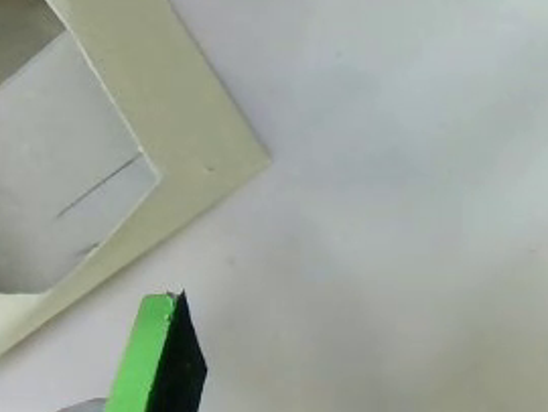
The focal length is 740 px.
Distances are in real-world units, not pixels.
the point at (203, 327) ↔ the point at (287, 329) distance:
3.0 cm
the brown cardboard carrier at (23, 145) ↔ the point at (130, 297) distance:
7.0 cm
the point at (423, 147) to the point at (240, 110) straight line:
6.2 cm
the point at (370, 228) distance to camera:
23.6 cm
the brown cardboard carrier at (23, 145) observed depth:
26.6 cm
